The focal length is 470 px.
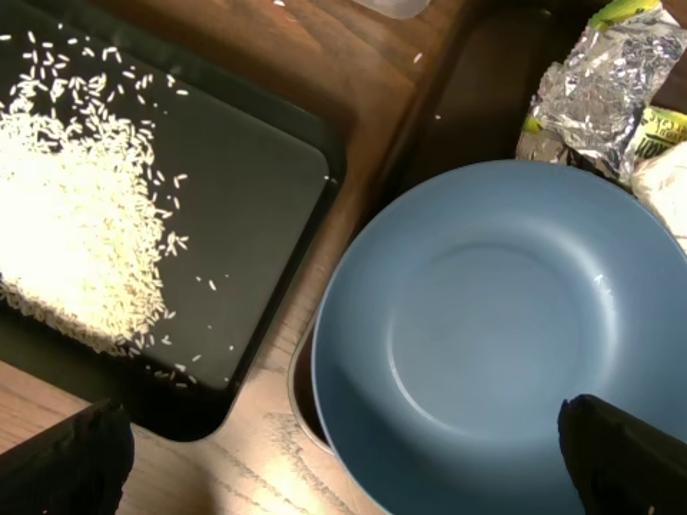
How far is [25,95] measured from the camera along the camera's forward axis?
0.880 ft

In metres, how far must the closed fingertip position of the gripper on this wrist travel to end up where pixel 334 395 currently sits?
0.156

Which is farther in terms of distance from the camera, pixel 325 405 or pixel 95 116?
pixel 95 116

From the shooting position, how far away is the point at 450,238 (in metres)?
0.267

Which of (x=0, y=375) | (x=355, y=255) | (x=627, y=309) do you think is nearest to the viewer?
(x=355, y=255)

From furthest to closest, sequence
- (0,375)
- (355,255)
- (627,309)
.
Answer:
(0,375) > (627,309) > (355,255)

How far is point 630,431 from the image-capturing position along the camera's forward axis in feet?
0.248

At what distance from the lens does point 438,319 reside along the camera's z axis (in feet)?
0.909

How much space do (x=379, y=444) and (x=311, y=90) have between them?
208 mm

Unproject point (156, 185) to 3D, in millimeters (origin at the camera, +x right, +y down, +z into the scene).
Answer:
(-110, -42, 272)

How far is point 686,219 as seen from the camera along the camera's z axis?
241 mm

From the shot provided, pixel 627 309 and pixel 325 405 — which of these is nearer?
pixel 325 405

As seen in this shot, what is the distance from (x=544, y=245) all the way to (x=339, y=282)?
0.125 m

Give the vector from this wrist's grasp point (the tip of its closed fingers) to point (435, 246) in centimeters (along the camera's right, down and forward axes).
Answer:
(5.4, -4.0, 17.2)

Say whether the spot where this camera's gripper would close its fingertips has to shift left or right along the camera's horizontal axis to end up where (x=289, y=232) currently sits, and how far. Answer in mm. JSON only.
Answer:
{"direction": "left", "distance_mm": 31}

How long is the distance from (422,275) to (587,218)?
0.093m

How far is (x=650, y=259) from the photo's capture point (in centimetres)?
24.0

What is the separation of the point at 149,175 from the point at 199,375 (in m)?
0.123

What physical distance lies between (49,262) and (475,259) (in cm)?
25.3

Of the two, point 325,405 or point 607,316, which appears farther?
point 607,316

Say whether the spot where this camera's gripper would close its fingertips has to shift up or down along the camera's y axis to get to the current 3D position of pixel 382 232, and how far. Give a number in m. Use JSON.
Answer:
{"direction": "up", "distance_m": 0.047}

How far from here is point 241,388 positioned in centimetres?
27.3

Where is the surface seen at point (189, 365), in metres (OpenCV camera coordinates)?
(-0.093, 0.065, 0.280)

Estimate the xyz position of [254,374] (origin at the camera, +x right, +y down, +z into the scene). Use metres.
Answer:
(-0.055, 0.071, 0.284)

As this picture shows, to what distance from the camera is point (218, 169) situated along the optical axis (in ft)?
0.892

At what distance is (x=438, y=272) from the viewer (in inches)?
10.76

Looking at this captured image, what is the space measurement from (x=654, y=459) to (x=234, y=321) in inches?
9.37
